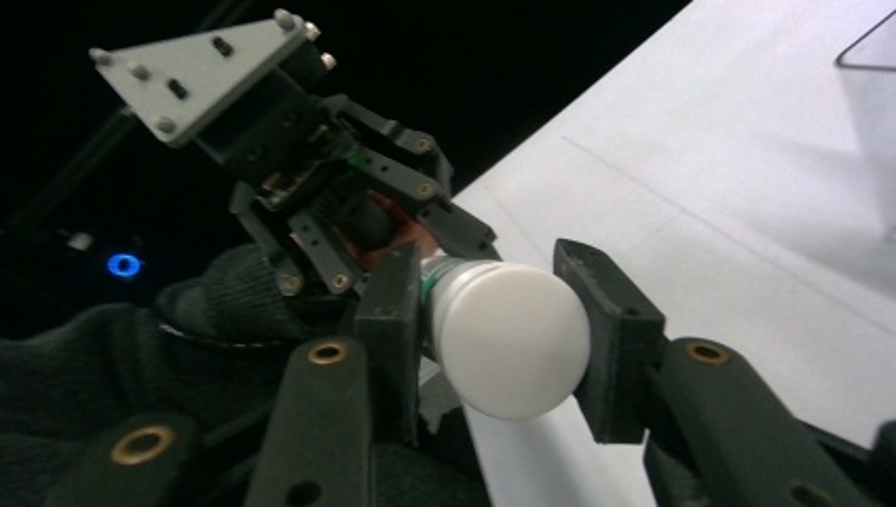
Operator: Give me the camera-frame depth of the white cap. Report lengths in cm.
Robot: 8.1 cm.
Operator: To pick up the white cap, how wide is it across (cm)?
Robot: 2.9 cm.
